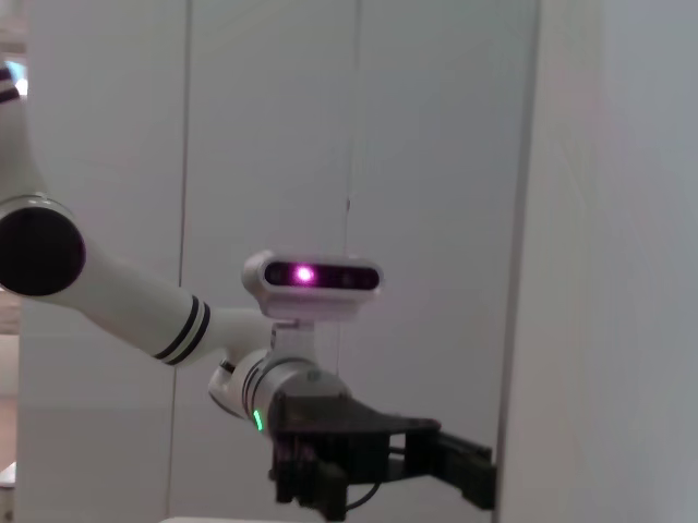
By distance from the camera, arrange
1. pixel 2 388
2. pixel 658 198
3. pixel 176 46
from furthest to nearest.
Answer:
pixel 2 388
pixel 176 46
pixel 658 198

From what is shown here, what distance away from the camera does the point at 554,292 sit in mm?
1111

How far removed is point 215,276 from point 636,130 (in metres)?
0.86

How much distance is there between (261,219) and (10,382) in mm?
3367

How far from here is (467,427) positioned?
1369mm

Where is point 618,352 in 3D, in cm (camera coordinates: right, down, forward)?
(33.7, 11.3, 85.2)

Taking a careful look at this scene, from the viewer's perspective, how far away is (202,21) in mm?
1309

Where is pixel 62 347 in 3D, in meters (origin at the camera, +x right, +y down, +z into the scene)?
(-0.631, 0.179, 1.433)

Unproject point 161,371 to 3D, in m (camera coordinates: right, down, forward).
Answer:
(-0.418, 0.231, 1.430)

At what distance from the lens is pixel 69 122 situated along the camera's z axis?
4.376 ft

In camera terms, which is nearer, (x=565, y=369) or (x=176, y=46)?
(x=565, y=369)

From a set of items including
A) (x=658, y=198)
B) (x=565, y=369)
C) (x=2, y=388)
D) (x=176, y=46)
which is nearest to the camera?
(x=658, y=198)

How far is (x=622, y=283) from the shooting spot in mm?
851

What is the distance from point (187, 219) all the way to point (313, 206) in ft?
0.86

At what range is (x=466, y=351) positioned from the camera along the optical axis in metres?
1.36

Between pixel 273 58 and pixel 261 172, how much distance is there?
0.744 ft

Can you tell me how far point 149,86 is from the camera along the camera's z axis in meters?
1.32

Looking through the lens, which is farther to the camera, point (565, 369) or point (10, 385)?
point (10, 385)

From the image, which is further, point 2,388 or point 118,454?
point 2,388

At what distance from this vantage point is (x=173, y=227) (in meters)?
1.36

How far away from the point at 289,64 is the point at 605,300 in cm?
77.5

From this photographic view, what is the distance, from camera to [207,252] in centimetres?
136.2

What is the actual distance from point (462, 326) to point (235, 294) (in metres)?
0.47
